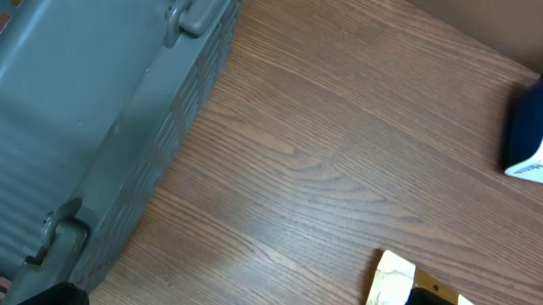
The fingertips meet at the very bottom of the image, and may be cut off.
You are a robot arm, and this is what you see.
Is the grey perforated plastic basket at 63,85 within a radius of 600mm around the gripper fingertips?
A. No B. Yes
B
